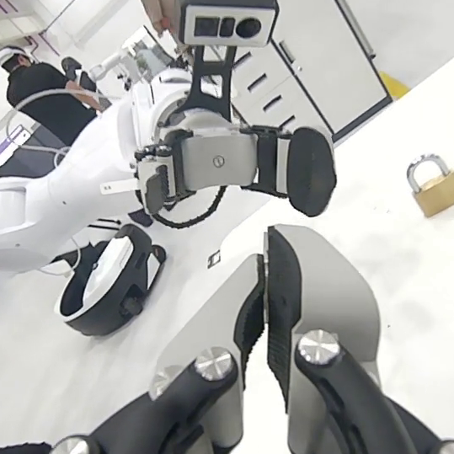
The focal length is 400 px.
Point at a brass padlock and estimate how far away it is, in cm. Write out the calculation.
Pixel: (444, 190)
Edges: (414, 193), (452, 171)
Span in pixels = sqrt((452 - 414)**2 + (193 - 171)**2) = 44 px
Actual span ~ 4.0 cm
Distance from the camera = focal length * actual span / span in pixels = 400 * 4.0 / 44 = 36.4 cm
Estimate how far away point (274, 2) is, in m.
0.27
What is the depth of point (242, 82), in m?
2.04
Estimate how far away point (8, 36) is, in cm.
578.8
